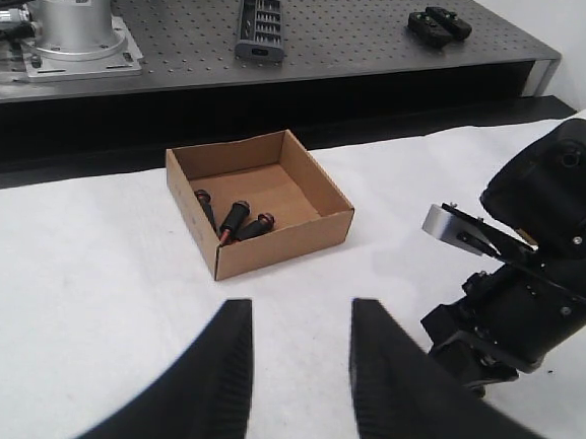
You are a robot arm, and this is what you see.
From where the camera sits, does the spot at pixel (240, 353) lie nearer than the box located at (277, 237)?
(a) No (b) Yes
(b) Yes
depth of the spot at pixel (262, 40)
(a) 260.9 centimeters (b) 133.2 centimeters (c) 511.0 centimeters (d) 68.0 centimeters
(d) 68.0 centimeters
Please determine how far apart the spot at pixel (494, 248) and the box located at (277, 237) are.
(a) 42.6 centimeters (b) 19.7 centimeters
(b) 19.7 centimeters
For the spot at pixel (494, 248) and the spot at pixel (549, 7), which is farther from the camera?
(a) the spot at pixel (494, 248) (b) the spot at pixel (549, 7)
(b) the spot at pixel (549, 7)
Camera distance of the spot at pixel (362, 241)?
(a) 53.9 centimeters (b) 28.5 centimeters
(a) 53.9 centimeters
depth from camera for the spot at pixel (342, 175)
(a) 39.8 centimeters (b) 61.7 centimeters (c) 25.7 centimeters
(b) 61.7 centimeters
Camera-to-spot at pixel (556, 187) range?
(a) 15.2 centimeters (b) 29.8 centimeters
(b) 29.8 centimeters
How far is it from the spot at pixel (556, 187) over to the spot at pixel (549, 7)?
(a) 74.7 centimeters (b) 39.0 centimeters
(a) 74.7 centimeters
